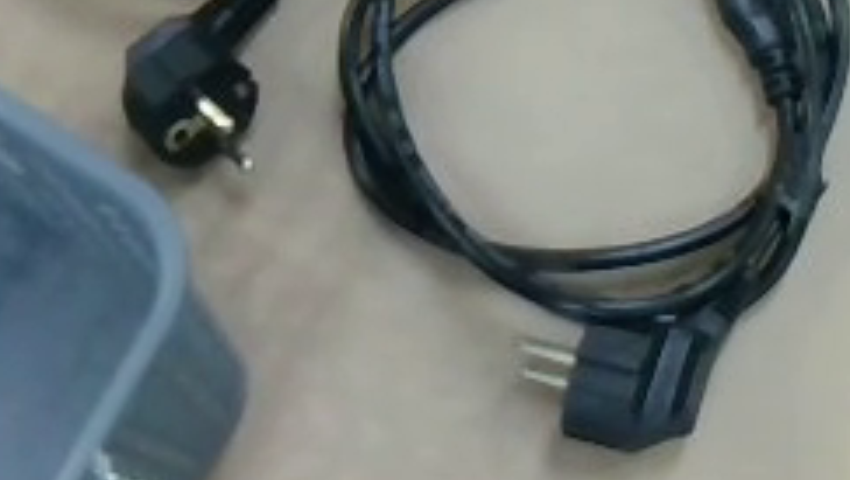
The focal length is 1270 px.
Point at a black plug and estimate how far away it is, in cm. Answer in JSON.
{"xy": [627, 387], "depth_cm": 33.7}
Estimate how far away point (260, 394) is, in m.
0.363
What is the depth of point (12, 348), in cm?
35.9
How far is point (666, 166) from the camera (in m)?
0.389
